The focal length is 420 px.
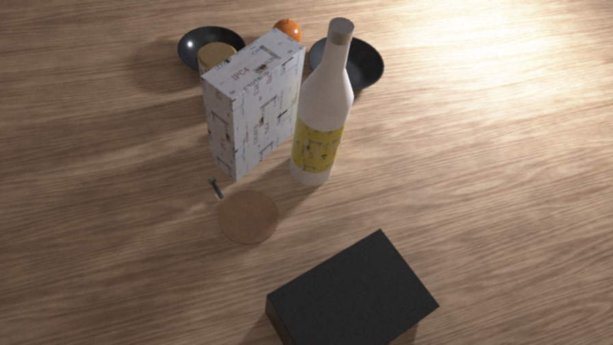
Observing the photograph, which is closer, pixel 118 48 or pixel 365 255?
pixel 365 255

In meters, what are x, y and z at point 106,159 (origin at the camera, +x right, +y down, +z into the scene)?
(-0.336, -0.022, 0.701)

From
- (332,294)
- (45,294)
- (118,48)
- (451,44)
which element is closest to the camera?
(332,294)

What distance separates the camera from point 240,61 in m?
0.577

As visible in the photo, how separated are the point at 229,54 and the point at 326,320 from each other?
0.448 metres

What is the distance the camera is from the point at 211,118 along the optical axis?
61.6 centimetres

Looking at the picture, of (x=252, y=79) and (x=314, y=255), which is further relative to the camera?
(x=314, y=255)

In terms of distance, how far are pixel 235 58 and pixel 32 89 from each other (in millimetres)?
443

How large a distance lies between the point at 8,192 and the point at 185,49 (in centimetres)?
39.9

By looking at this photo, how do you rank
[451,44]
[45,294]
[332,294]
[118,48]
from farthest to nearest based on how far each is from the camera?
[451,44], [118,48], [45,294], [332,294]

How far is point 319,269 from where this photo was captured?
552mm

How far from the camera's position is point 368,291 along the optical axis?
0.543 m

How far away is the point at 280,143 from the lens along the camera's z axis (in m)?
0.755

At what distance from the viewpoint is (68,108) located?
749 millimetres

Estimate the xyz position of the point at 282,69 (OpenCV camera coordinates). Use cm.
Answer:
(-3.4, -14.7, 59.5)

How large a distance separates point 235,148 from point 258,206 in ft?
0.355

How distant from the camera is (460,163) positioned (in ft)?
2.562

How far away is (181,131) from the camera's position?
749 millimetres

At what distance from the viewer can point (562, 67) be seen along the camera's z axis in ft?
3.182

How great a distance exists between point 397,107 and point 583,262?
422 mm

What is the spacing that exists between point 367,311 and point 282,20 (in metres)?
0.602

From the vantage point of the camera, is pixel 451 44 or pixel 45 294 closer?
pixel 45 294

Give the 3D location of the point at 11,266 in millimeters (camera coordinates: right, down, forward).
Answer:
(-417, 133, 590)
